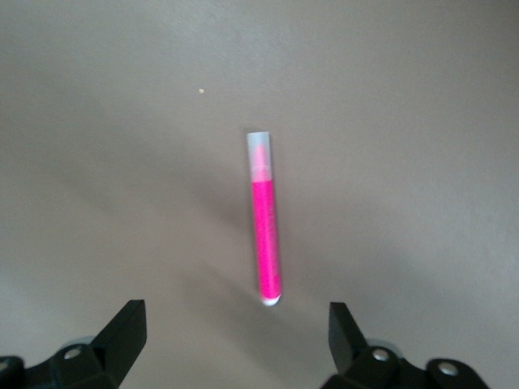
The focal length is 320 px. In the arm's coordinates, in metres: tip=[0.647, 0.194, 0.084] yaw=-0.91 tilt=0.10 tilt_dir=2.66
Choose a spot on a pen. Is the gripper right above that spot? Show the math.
Pen: pixel (266, 227)
Going straight down, the gripper lands at: (256, 257)
Offset right in the picture ≈ 0.008 m
Offset up in the picture ≈ 0.025 m
Picture right, in the arm's axes = (cos(yaw), sin(yaw)) = (cos(-0.91), sin(-0.91)) = (0.614, -0.790)
Picture up, in the arm's axes = (-sin(yaw), cos(yaw)) = (0.790, 0.614)
Move = offset right * picture right + offset up * picture up = 0.008 * (0.614, -0.790) + 0.025 * (0.790, 0.614) = (0.025, 0.009) m
New position = tip + move = (0.647, 0.194) + (0.025, 0.009) = (0.672, 0.203) m
Length of the move = sqrt(0.025^2 + 0.009^2) = 0.027 m
Lined up (within 0.02 m)? 0.027 >= 0.02, so no
